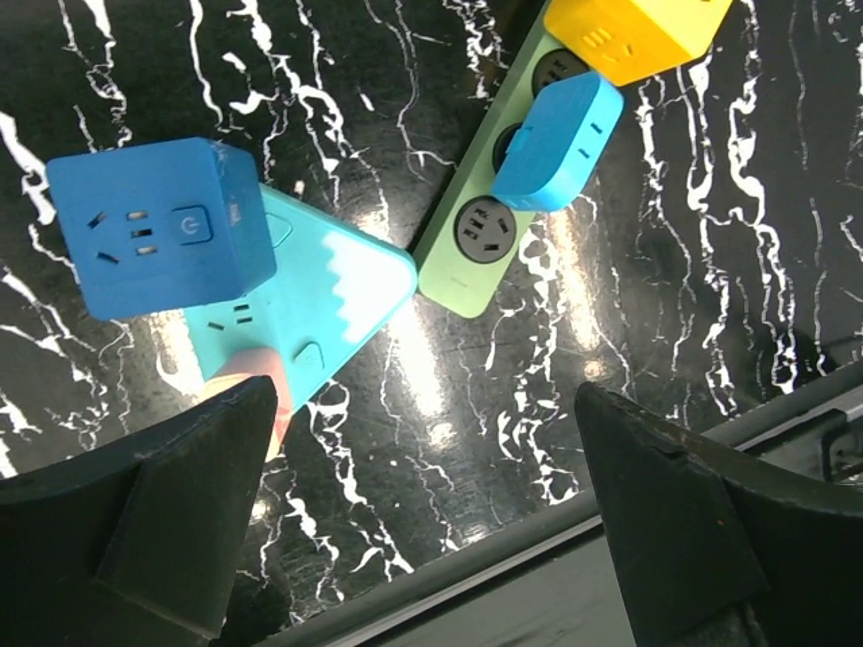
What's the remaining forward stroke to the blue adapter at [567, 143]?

13.1 centimetres from the fingertips.

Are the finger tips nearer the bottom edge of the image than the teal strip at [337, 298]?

Yes.

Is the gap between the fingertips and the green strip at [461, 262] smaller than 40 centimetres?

yes

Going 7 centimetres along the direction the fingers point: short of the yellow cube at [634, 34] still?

yes

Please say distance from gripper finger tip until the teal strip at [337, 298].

12.5 centimetres.

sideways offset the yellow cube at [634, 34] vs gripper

It's 9.4 centimetres right.

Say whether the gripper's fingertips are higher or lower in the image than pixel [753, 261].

In the image, the gripper's fingertips appear lower than pixel [753, 261].

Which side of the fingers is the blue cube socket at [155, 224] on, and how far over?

9.8 centimetres left, roughly.

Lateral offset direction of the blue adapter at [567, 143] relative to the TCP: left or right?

I'm going with right.

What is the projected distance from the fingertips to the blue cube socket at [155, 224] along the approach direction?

6.7 centimetres forward.

